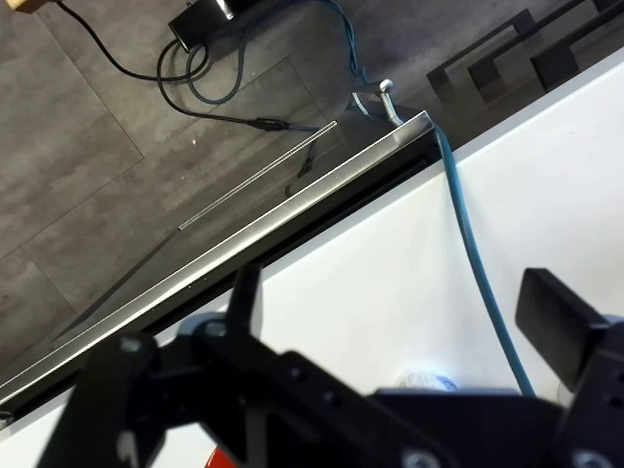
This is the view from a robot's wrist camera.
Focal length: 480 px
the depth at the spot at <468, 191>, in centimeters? 39.6 centimeters
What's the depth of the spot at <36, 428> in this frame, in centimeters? 49.1 centimeters
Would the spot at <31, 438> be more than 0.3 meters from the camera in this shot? yes
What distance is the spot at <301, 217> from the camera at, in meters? 0.460 meters
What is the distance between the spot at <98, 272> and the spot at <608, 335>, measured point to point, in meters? 1.494 meters
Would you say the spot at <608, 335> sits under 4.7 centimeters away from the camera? no
